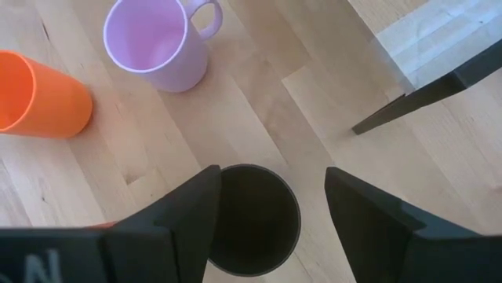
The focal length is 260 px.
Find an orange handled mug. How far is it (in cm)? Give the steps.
Pixel: (45, 101)
Opposite edges: (46, 66), (46, 137)
Span in the image = 137 - 66 = 71 px
Actual span ≈ 7.8 cm
Distance = focal length · actual span / span in the image = 260 · 7.8 / 71 = 28.6 cm
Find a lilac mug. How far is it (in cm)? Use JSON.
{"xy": [155, 47], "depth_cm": 31.7}
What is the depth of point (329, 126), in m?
0.30
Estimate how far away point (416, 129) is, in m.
0.29
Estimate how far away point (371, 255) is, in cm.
7.5
